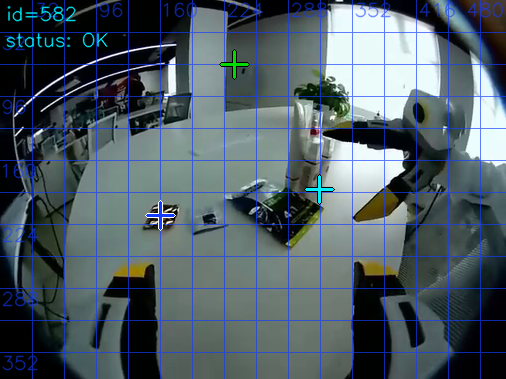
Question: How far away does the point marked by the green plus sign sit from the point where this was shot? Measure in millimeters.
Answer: 2821 mm

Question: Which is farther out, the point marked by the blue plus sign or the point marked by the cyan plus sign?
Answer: the point marked by the cyan plus sign

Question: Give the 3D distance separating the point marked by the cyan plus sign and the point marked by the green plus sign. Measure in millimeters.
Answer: 3695 mm

